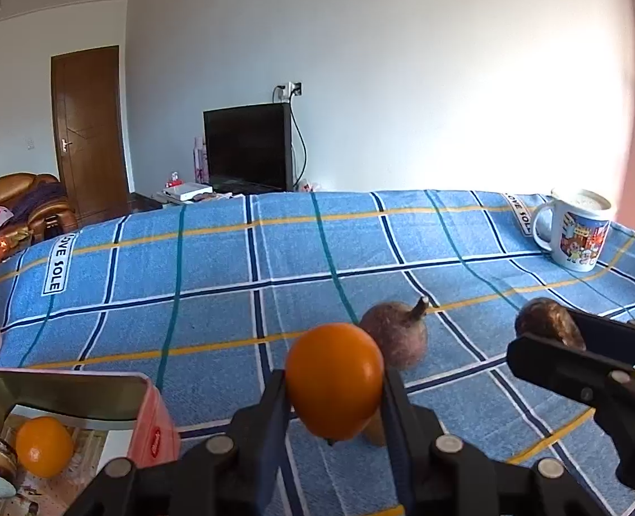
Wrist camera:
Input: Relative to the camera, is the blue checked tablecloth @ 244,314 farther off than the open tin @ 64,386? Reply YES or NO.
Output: YES
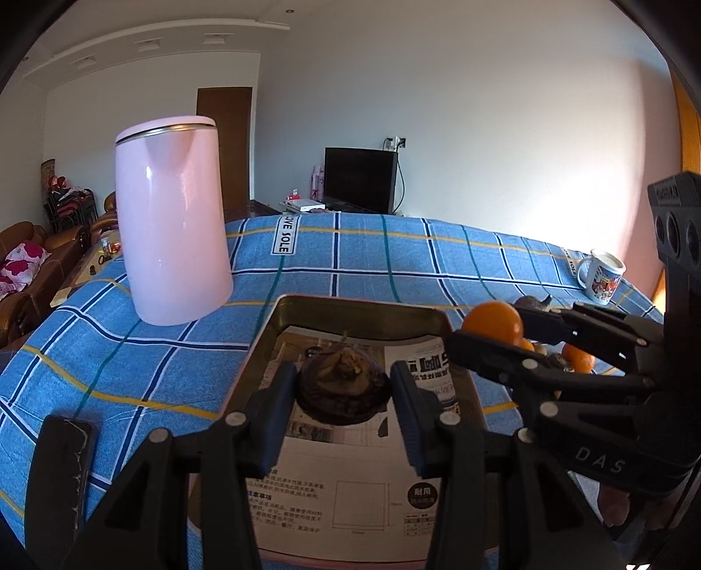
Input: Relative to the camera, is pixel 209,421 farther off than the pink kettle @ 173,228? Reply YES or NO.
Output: NO
